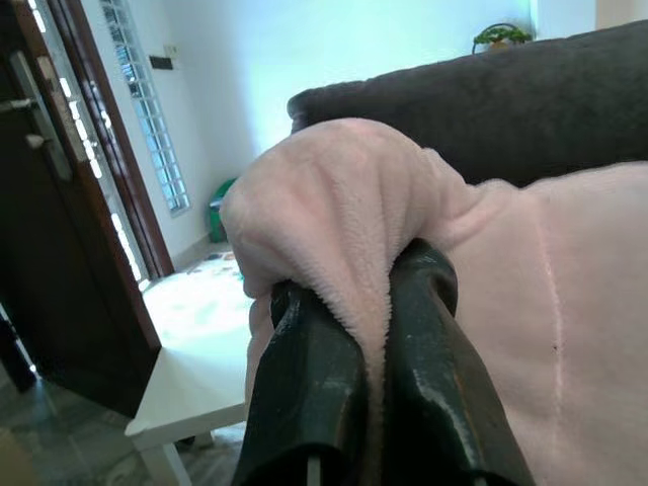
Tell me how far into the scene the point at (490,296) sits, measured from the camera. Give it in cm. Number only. 10.0
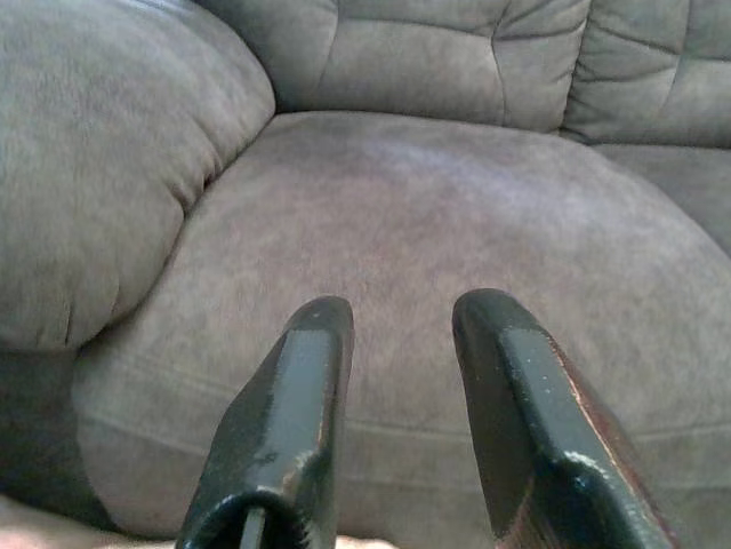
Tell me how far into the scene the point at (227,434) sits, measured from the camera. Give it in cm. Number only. 6.0
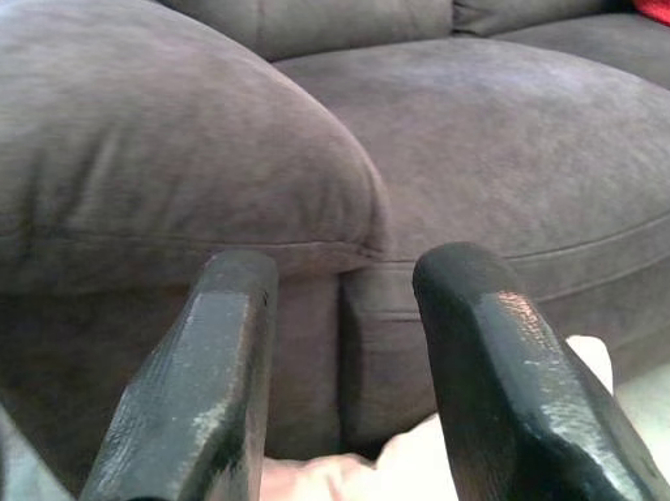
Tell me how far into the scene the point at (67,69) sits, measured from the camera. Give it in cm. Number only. 23.4
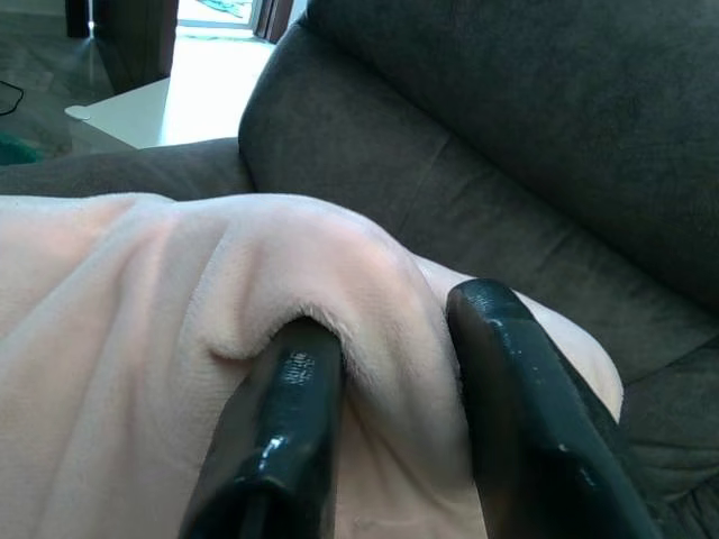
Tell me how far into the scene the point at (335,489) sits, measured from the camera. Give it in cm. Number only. 6.0
